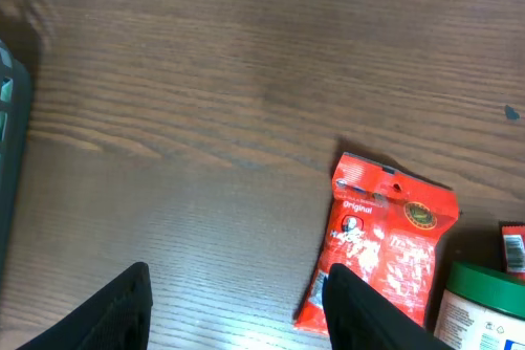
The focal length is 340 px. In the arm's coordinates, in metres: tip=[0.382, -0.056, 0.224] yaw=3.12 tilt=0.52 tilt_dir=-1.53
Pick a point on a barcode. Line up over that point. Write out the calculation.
Barcode: pixel (517, 259)
Spot straight below the gripper: (241, 212)
Gap right in the image ≈ 0.247 m
Gap up in the image ≈ -0.038 m
Image right, in the arm's axes = (cos(yaw), sin(yaw)) = (cos(3.12), sin(3.12)) = (-1.000, 0.022)
Image up, in the arm's axes = (-sin(yaw), cos(yaw)) = (-0.022, -1.000)
Move = gap right × image right + gap up × image up = 0.247 × (-1.000, 0.022) + (-0.038) × (-0.022, -1.000) = (-0.246, 0.043) m
Target = tip + move = (0.382, -0.056) + (-0.246, 0.043) = (0.136, -0.013) m
Distance to move = √((-0.246)² + 0.043²) = 0.250 m
Already lined up (within 0.02 m)? 0.250 ≥ 0.02, so no
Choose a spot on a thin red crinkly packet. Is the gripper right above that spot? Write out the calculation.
Thin red crinkly packet: pixel (393, 214)
Spot straight below the gripper: (241, 212)
Gap right in the image ≈ 0.130 m
Gap up in the image ≈ 0.003 m
Image right, in the arm's axes = (cos(yaw), sin(yaw)) = (cos(3.12), sin(3.12)) = (-1.000, 0.022)
Image up, in the arm's axes = (-sin(yaw), cos(yaw)) = (-0.022, -1.000)
Move = gap right × image right + gap up × image up = 0.130 × (-1.000, 0.022) + 0.003 × (-0.022, -1.000) = (-0.130, 0.000) m
Target = tip + move = (0.382, -0.056) + (-0.130, 0.000) = (0.252, -0.056) m
Distance to move = √((-0.130)² + 0.000²) = 0.130 m
Lined up (within 0.02 m)? 0.130 ≥ 0.02, so no
